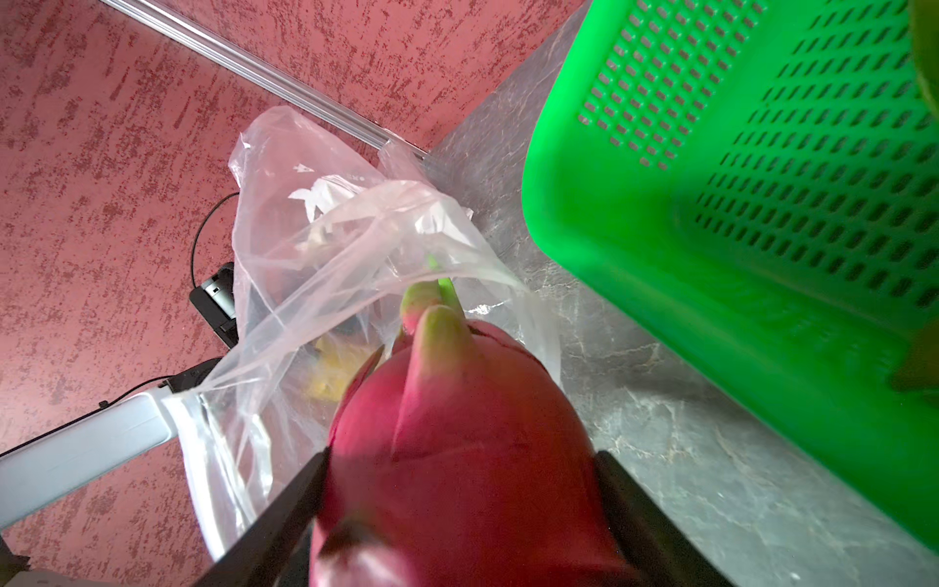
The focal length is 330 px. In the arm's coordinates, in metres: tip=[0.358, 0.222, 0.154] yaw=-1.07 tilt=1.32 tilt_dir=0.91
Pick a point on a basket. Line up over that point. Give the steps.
Basket: pixel (731, 168)
Where the gripper would land: (714, 505)
Offset right in the picture ~ 0.076 m
Offset up in the picture ~ 0.148 m
Picture right, in the arm's axes = (cos(yaw), sin(yaw)) = (cos(-1.07), sin(-1.07)) = (0.480, -0.877)
Picture up, in the arm's axes = (-sin(yaw), cos(yaw)) = (0.877, 0.480)
Move = offset right * picture right + offset up * picture up = 0.076 * (0.480, -0.877) + 0.148 * (0.877, 0.480) = (0.166, 0.004) m
Target = tip + move = (0.358, 0.222) + (0.166, 0.004) = (0.524, 0.226) m
Distance to move = sqrt(0.166**2 + 0.004**2) = 0.166 m
Lined up to begin with (within 0.02 m)? 0.166 >= 0.02, so no
